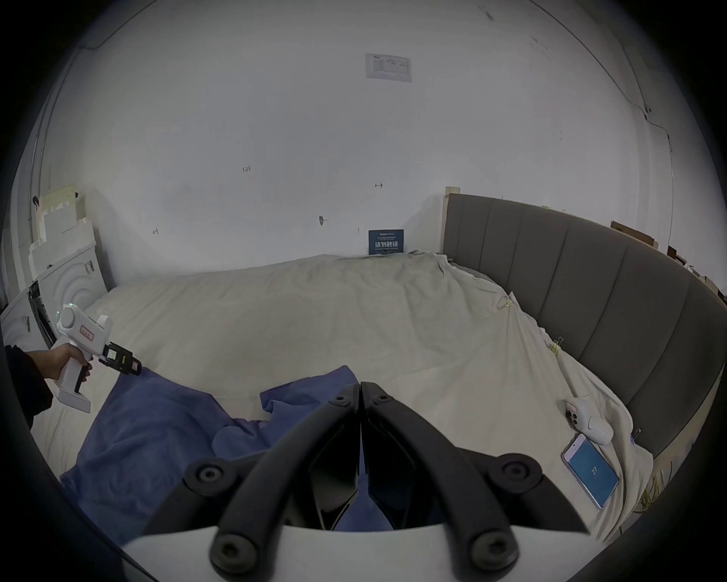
Q1. Going by depth from the camera, is pixel x=317, y=359 the nearer one relative to pixel x=268, y=384? Answer yes or no.
A1. no

Q2. Could you estimate how far pixel x=474, y=344 is from the camera (cm)?
A2. 40.7

Q3. More than 10 cm between the camera and pixel x=232, y=404? Answer yes or no.
A3. yes

Q4. how far away is pixel x=450, y=403 from the camera in this shot
Give it in cm.
A4. 29.8

Q5. Let me know whether pixel x=353, y=140 is farther from the camera than 200 cm. Answer yes or no.
A5. no

Q6. Quick one: depth of pixel x=469, y=343 (cm)?
A6. 41.4

